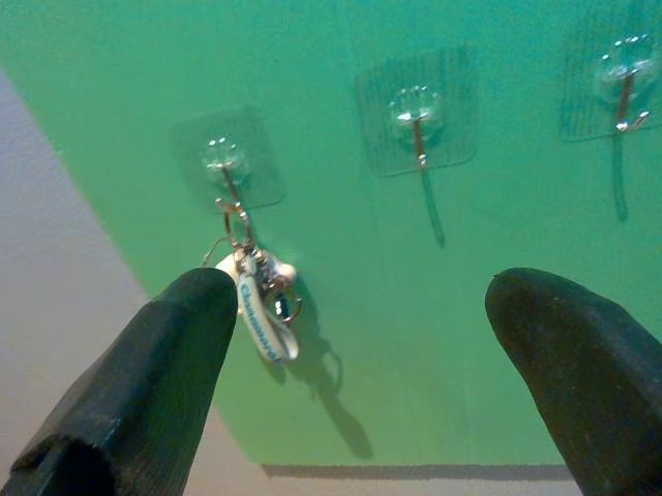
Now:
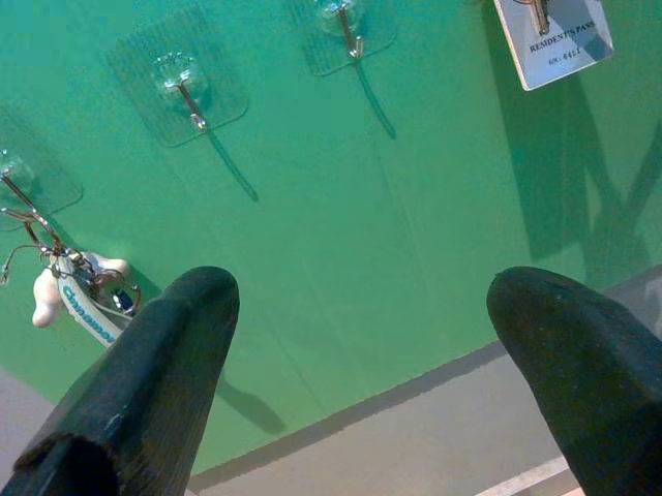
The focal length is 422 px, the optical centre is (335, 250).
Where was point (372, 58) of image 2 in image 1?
[638, 134]
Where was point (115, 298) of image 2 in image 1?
[277, 303]
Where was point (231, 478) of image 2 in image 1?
[305, 480]
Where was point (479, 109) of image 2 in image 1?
out of view
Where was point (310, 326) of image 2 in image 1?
[442, 378]
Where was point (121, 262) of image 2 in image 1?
[291, 270]
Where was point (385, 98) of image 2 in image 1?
[633, 180]
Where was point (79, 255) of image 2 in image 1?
[262, 256]
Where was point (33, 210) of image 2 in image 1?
[237, 203]
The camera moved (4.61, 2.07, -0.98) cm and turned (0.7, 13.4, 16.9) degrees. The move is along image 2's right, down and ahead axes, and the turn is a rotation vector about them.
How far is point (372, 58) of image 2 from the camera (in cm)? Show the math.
Same point in image 1: (638, 134)
Lens distortion: small
With the camera's turn undone = (638, 134) rotated by (-0.7, -13.4, -16.9) degrees = (470, 92)
Parallax in x = 470 - 372 = 98 px
Pixels from centre = 470 - 335 = 135 px
Depth = (focal length · move right - pixels from centre · move ahead) / parallax = (422 · 4.61 - 135 · (-0.98)) / 98 = (1945.42 - (-132.3)) / 98 = 2077.72 / 98 = 21.2 cm
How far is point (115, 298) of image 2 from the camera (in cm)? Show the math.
Same point in image 1: (277, 303)
Lens distortion: small
With the camera's turn undone = (277, 303) rotated by (-0.7, -13.4, -16.9) degrees = (193, 342)
Parallax in x = 193 - 115 = 78 px
Pixels from centre = 193 - 335 = -142 px
Depth = (focal length · move right - pixels from centre · move ahead) / parallax = (422 · 4.61 - (-142) · (-0.98)) / 78 = (1945.42 - 139.16) / 78 = 1806.26 / 78 = 23.2 cm
